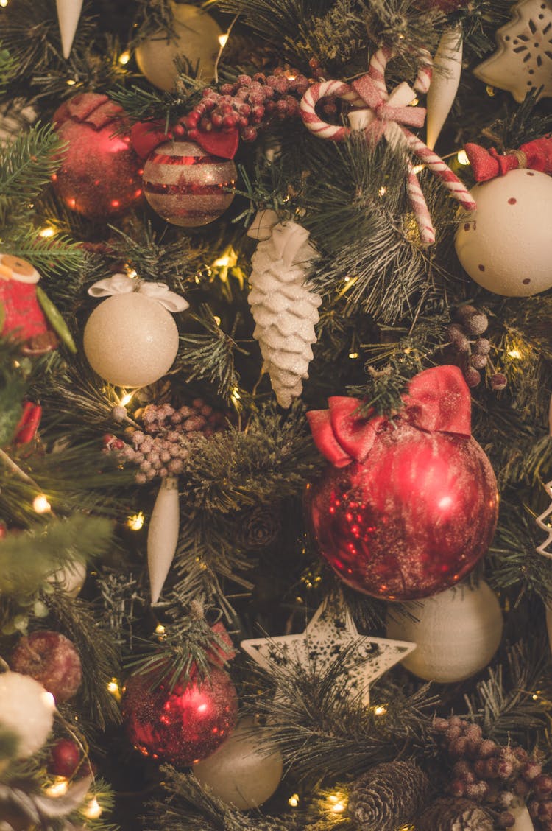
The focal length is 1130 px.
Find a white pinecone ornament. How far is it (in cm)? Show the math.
Position in the image: (284, 303)
Edges: (272, 211), (289, 406)
Size in the image = √((289 - 272)² + (406 - 211)²) = 196 px
True size ≈ 10.6 cm
Depth = focal length · true size / size in the image = 1130 · 10.6 / 196 = 61.1 cm
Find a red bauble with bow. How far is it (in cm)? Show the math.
Position in the image: (402, 491)
Edges: (389, 599), (419, 373)
Size in the image = √((419 - 389)² + (599 - 373)²) = 228 px
True size ≈ 12.2 cm
Depth = focal length · true size / size in the image = 1130 · 12.2 / 228 = 60.5 cm
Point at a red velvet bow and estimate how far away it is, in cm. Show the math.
Position in the image: (421, 410)
Edges: (315, 439), (469, 392)
Size in the image = √((469 - 315)² + (439 - 392)²) = 161 px
True size ≈ 8.6 cm
Depth = focal length · true size / size in the image = 1130 · 8.6 / 161 = 60.4 cm
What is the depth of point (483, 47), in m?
0.634
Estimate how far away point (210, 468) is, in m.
0.633
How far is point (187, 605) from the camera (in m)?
0.662
